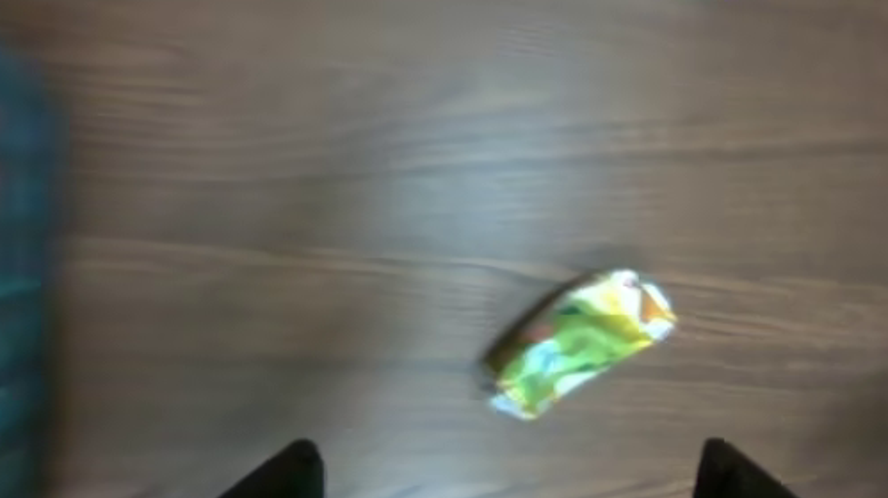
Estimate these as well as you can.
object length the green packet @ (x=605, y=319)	5.1 inches
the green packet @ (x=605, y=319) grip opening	2.4 inches
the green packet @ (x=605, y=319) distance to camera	15.4 inches
